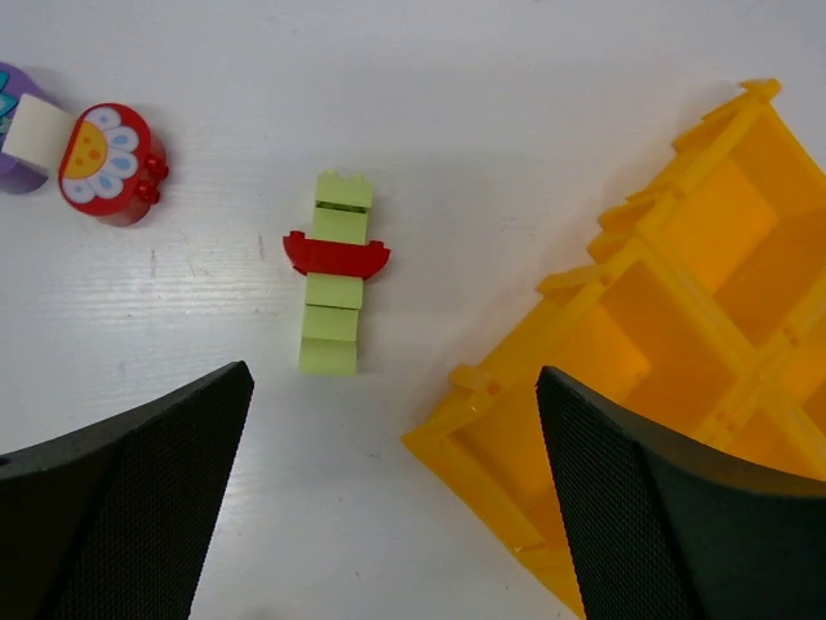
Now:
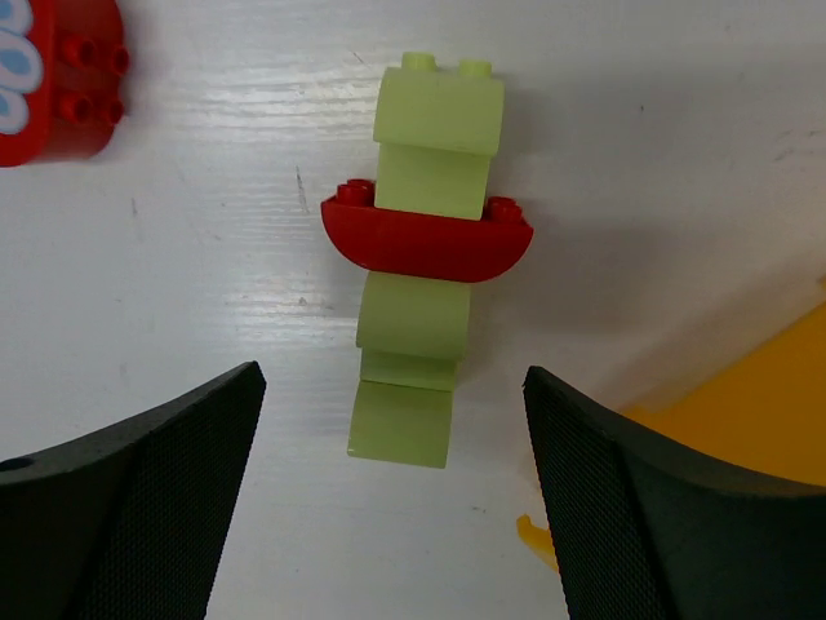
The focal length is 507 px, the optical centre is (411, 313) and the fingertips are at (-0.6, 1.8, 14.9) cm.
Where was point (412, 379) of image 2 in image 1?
[333, 334]
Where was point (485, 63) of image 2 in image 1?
[361, 175]
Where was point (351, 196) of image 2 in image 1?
[298, 236]
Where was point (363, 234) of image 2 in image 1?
[306, 253]
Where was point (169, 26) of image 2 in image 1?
[192, 159]
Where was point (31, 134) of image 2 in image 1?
[119, 200]
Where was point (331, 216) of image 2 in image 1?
[288, 244]
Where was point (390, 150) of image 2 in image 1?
[320, 211]
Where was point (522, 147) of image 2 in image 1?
[380, 223]
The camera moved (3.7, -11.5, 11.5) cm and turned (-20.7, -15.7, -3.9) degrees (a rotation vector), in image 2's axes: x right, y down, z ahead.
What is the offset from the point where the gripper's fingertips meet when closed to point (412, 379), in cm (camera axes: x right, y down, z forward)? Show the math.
In image 1: (333, 334)
Lens distortion: small
With the camera's turn undone = (333, 334) rotated by (20.7, 15.7, 3.9) degrees = (479, 143)
Parallax in y = 143 - 379 = -236 px
Pixels from centre = 143 - 313 = -170 px
Depth = (focal length * move down - pixels from centre * move ahead) / parallax = (507 * (-11.5) - (-170) * 11.5) / (-236) = (-5830.5 - (-1955)) / (-236) = -3875.5 / (-236) = 16.4 cm
Right of the camera = (x - centre x) * depth / focal length = (412 - 411) * 16.4 / 507 = 0.0 cm
Down from the camera = (y - centre y) * depth / focal length = (379 - 313) * 16.4 / 507 = 2.1 cm
From the fingertips = (right, down, depth) - fingertips = (0.0, 2.1, 16.4) - (-0.6, 1.8, 14.9) = (0.6, 0.3, 1.5) cm
If I closed now, would that point be between the fingertips? maybe
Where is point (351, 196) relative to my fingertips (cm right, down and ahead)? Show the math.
In image 1: (298, 236)
Lens distortion: small
With the camera's turn undone = (298, 236) rotated by (20.7, 15.7, 3.9) degrees = (448, 28)
Parallax in y = 28 - 196 = -168 px
Pixels from centre = 28 - 313 = -285 px
Depth = (focal length * move down - pixels from centre * move ahead) / parallax = (507 * (-11.5) - (-285) * 11.5) / (-168) = (-5830.5 - (-3277.5)) / (-168) = -2553 / (-168) = 15.2 cm
Right of the camera = (x - centre x) * depth / focal length = (351 - 411) * 15.2 / 507 = -1.8 cm
Down from the camera = (y - centre y) * depth / focal length = (196 - 313) * 15.2 / 507 = -3.5 cm
From the fingertips = (right, down, depth) - fingertips = (-1.8, -3.5, 15.2) - (-0.6, 1.8, 14.9) = (-1.2, -5.3, 0.3) cm
If I closed now, would that point be between the fingertips? no
